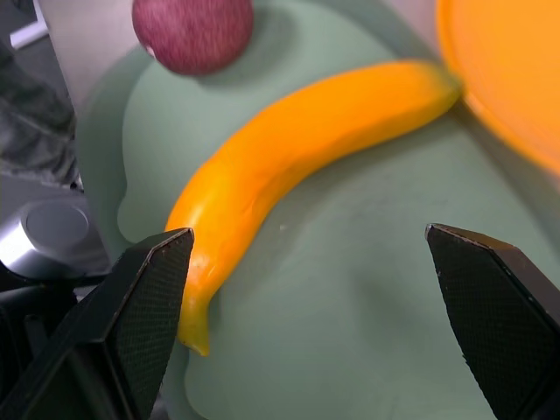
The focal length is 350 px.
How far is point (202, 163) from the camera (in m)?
0.20
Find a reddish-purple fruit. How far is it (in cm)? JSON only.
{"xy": [195, 37], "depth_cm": 17.6}
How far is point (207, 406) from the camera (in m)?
0.17
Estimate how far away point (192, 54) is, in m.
0.18
